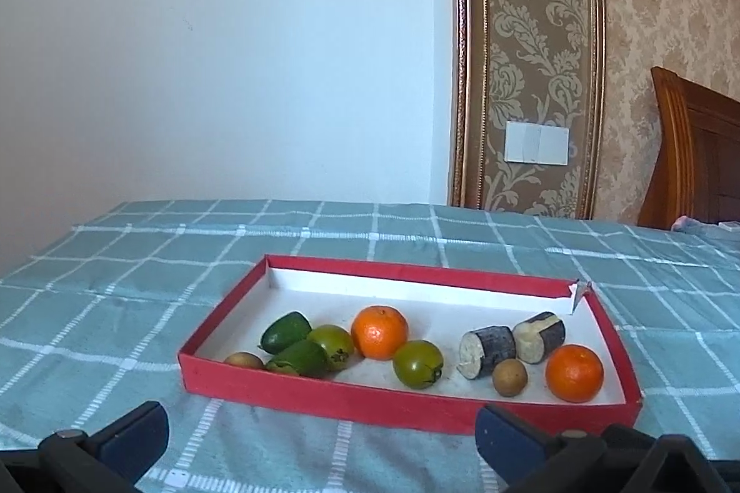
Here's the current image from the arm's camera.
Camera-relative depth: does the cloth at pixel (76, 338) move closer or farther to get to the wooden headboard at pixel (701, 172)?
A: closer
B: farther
B: farther

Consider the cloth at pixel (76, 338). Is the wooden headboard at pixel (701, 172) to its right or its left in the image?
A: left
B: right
B: right

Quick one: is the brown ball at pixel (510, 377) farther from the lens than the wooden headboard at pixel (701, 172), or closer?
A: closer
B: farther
A: closer

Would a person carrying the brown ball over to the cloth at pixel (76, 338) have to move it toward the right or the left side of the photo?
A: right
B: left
B: left

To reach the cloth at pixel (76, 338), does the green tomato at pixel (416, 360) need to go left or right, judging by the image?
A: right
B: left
B: left

